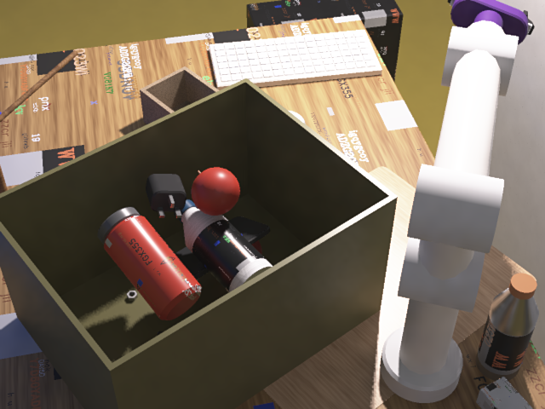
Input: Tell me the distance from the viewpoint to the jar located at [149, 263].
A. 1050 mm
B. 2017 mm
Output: A
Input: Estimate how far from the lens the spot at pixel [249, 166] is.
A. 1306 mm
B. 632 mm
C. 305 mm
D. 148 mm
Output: A
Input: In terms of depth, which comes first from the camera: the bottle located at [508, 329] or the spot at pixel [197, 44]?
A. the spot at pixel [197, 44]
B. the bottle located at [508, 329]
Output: B
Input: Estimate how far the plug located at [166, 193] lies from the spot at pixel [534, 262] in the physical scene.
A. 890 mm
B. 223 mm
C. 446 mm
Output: A
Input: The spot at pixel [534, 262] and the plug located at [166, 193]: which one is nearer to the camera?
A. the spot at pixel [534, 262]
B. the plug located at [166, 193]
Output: B
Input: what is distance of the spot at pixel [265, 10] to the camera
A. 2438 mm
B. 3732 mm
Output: A
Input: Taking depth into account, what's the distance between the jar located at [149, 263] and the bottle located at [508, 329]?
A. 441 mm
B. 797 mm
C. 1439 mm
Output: A
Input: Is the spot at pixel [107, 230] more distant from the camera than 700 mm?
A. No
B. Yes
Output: B
